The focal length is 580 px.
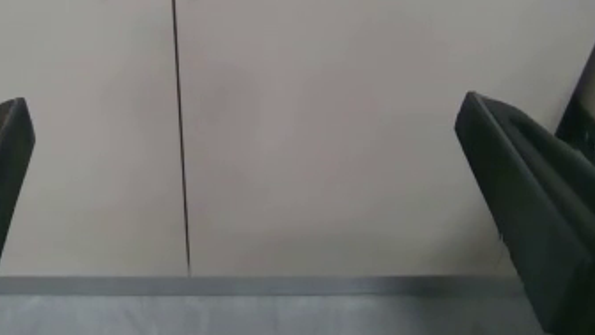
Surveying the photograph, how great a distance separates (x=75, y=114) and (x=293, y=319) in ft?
1.475

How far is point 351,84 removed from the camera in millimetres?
590

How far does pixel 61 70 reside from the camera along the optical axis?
534mm

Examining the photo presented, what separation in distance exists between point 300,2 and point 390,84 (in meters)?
0.132

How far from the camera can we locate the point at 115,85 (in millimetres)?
555

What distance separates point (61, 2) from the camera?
0.490 metres

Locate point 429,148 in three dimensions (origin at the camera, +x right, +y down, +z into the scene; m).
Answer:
(0.139, -0.022, 0.659)

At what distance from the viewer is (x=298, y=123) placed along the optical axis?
614 millimetres

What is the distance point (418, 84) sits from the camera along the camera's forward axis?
600 millimetres

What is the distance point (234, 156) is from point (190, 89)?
0.100 meters

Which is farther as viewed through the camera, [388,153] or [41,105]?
[388,153]

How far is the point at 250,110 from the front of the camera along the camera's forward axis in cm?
59.5

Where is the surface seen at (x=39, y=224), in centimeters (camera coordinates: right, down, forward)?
(-31.6, 7.1, 66.7)

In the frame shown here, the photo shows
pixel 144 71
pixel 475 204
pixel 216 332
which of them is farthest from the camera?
pixel 216 332

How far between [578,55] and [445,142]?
0.149 metres

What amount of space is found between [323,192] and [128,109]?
24.6cm

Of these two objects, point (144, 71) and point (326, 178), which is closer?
point (144, 71)

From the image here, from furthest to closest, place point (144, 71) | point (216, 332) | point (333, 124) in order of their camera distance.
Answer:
point (216, 332), point (333, 124), point (144, 71)

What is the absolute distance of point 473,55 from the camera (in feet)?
1.924

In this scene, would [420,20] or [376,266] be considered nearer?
[420,20]

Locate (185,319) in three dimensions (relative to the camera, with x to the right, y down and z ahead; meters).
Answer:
(-0.166, 0.221, 0.828)

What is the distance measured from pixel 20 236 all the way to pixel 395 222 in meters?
0.463

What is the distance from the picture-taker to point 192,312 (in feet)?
2.753
